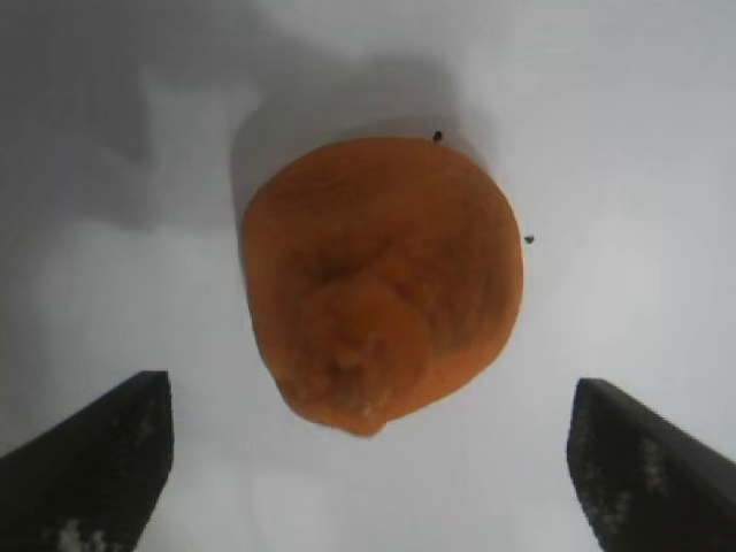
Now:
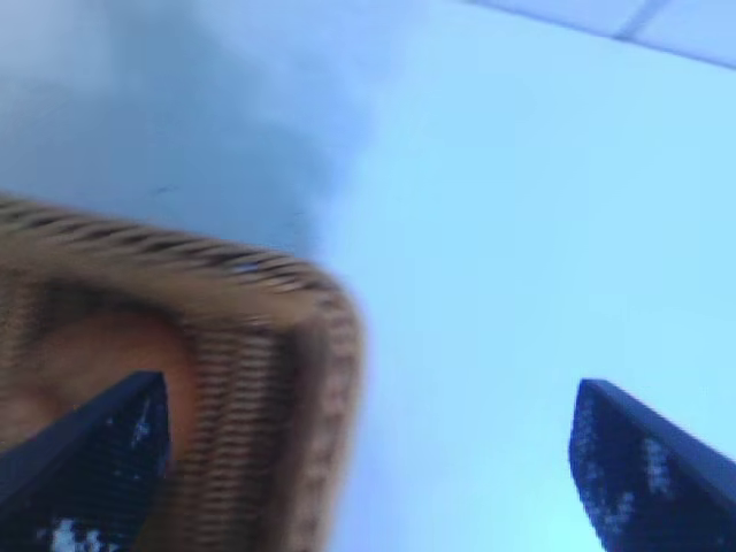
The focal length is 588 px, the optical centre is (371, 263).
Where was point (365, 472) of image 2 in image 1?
out of view
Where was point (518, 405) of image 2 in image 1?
out of view
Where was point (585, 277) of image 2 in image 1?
out of view
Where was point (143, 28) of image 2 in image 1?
out of view
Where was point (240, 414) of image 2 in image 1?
out of view
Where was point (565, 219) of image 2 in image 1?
out of view
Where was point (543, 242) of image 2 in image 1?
out of view
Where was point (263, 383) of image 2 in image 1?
out of view
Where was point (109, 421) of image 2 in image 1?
on the gripper
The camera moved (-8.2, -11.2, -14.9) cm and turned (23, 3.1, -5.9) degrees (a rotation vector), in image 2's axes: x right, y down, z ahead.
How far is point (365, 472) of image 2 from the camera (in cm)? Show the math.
Same point in image 1: out of view, so can't triangulate
Depth by eye ~ 29.6 cm
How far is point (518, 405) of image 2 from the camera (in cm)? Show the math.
Same point in image 1: out of view, so can't triangulate
Depth by eye ~ 29.7 cm
